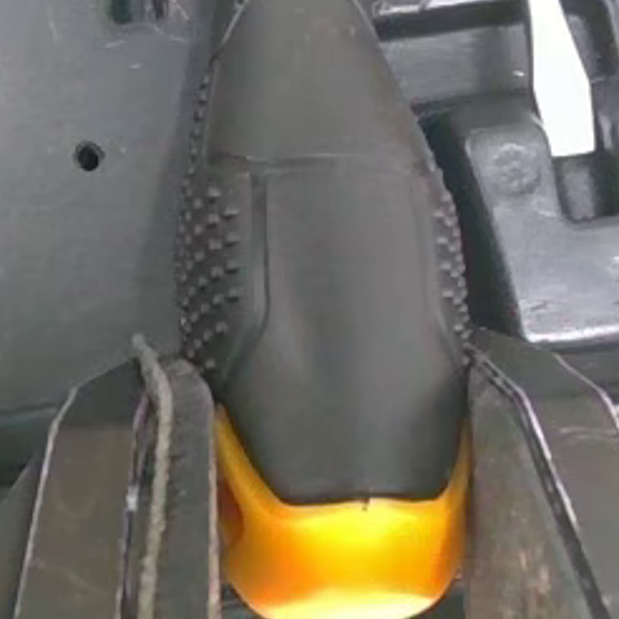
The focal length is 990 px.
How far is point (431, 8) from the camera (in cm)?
13.4
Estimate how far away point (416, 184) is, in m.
0.092
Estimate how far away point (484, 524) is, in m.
0.079
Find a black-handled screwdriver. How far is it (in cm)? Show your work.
Pixel: (313, 235)
Edge pixels: (195, 142), (424, 139)
Apparent span = sqrt((424 - 195)**2 + (142 - 139)**2) = 229 px
True span ~ 2.2 cm
Depth = focal length * true span / apparent span = 990 * 2.2 / 229 = 9.5 cm
